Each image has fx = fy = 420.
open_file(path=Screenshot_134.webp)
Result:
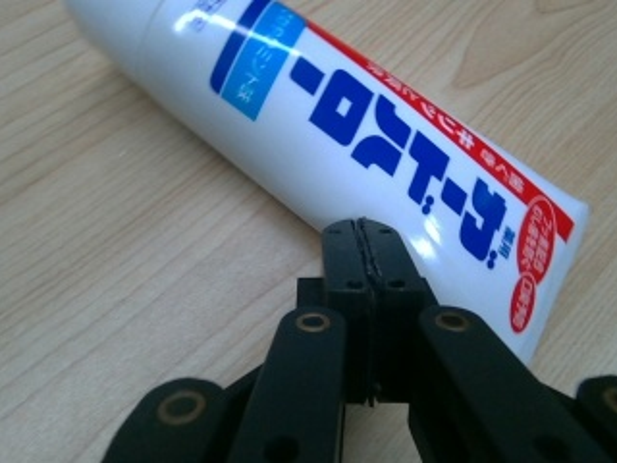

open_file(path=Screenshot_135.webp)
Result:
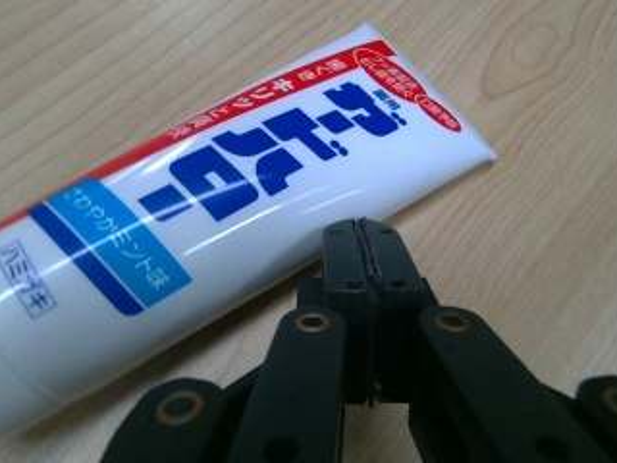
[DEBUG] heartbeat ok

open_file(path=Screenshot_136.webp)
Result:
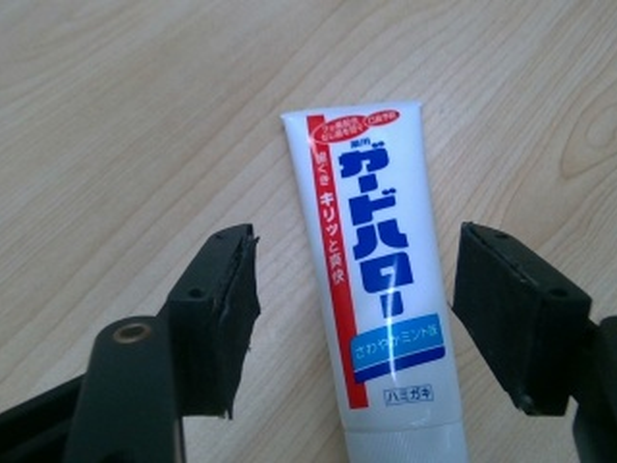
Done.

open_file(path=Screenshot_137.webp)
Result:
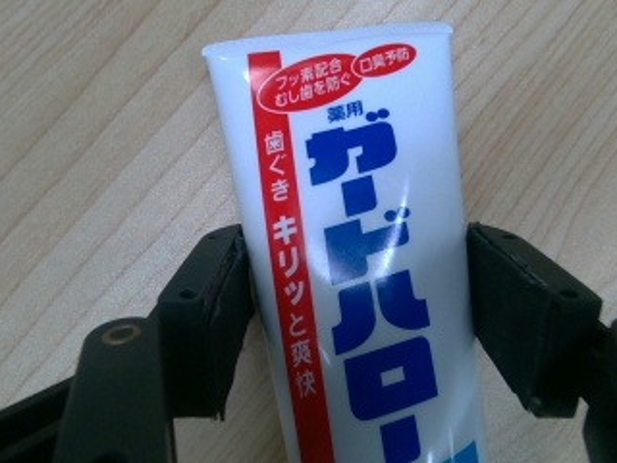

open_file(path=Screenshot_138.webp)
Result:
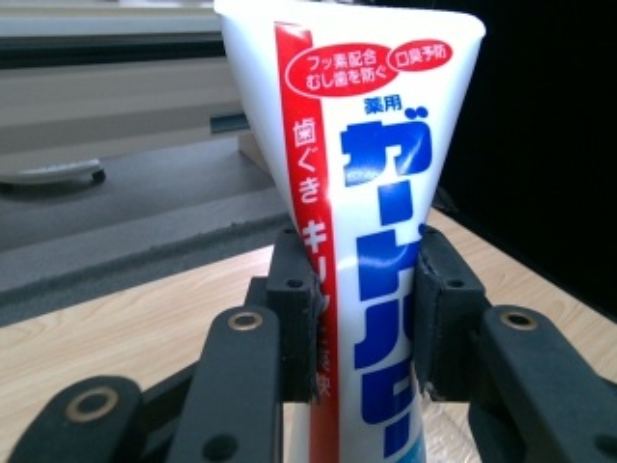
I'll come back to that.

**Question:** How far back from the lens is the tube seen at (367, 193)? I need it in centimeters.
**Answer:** 8.5

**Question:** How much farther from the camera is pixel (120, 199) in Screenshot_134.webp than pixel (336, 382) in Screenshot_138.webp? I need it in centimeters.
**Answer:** 3.1

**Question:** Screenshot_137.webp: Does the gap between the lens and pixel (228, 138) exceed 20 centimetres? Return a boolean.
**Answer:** False

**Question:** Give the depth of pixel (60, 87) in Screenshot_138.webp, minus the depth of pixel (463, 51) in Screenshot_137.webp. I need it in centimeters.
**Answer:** 100.5

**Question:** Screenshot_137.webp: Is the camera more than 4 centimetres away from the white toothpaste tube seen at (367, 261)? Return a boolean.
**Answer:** True

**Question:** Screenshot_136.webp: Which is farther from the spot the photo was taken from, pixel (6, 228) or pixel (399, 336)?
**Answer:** pixel (6, 228)

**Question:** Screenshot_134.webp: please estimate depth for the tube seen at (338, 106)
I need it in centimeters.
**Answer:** 10.8

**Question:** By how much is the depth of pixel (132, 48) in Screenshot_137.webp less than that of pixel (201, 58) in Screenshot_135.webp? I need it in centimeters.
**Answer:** 3.2

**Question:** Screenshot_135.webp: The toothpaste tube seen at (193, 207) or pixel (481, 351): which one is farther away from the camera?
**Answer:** toothpaste tube seen at (193, 207)

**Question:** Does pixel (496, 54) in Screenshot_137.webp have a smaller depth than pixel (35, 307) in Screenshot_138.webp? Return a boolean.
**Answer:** True

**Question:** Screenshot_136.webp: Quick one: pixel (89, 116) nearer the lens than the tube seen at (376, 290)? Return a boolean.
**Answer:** False

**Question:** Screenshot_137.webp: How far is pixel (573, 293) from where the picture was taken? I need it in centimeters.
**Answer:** 6.6

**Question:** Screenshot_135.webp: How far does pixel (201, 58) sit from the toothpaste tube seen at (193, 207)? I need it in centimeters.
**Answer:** 6.8

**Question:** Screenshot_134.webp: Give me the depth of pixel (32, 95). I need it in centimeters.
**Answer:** 12.8

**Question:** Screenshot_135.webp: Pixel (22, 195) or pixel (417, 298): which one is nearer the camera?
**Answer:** pixel (417, 298)

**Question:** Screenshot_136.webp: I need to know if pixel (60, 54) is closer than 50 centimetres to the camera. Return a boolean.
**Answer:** True

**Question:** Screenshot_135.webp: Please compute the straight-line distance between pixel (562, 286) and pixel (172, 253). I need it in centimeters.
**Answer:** 10.7

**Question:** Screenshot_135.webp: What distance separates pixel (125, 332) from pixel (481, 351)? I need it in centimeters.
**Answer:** 7.3

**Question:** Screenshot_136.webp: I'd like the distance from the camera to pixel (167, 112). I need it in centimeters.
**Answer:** 19.6

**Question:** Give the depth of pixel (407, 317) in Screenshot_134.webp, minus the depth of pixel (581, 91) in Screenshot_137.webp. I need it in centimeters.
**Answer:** -3.5

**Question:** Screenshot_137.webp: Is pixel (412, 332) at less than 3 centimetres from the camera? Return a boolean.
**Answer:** False

